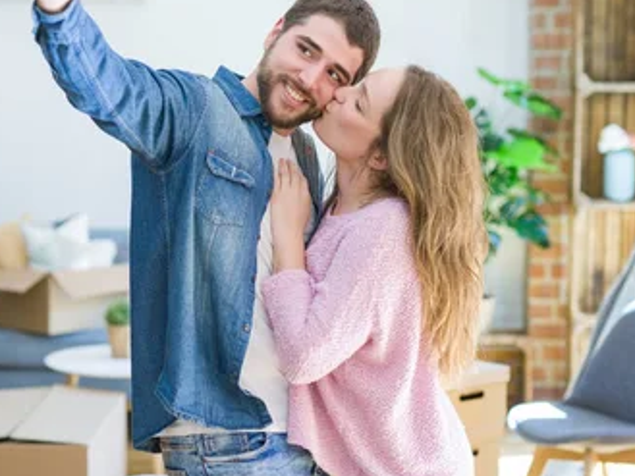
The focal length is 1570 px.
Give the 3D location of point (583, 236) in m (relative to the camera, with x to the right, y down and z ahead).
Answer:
(1.13, -0.01, 6.66)

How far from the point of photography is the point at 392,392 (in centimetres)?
213

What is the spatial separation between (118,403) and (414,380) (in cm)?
288

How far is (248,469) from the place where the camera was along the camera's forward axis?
2.04 m

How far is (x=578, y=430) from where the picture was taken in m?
4.29

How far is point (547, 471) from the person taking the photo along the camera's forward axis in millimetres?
5372

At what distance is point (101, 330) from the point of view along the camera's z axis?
6.34m

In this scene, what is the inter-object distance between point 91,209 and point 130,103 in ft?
16.5

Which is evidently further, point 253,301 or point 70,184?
point 70,184

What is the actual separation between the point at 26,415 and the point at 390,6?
2.95 m

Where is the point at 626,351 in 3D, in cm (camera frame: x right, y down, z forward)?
(87, 32, 441)

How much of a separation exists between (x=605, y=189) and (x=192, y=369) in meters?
4.76

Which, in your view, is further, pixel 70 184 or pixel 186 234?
pixel 70 184

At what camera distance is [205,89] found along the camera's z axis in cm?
206

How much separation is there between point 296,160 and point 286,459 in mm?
429

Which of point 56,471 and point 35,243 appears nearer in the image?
point 56,471

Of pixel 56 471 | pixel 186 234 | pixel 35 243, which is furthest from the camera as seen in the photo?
pixel 35 243

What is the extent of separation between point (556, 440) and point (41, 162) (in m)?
3.37

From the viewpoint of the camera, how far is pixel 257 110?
83.9 inches

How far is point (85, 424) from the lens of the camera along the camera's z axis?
15.1 ft

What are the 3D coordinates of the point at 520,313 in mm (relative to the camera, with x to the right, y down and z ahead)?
(900, 334, 6959)

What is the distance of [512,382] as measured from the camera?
22.7 ft

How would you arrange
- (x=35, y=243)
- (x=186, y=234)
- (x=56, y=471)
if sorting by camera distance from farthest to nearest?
1. (x=35, y=243)
2. (x=56, y=471)
3. (x=186, y=234)
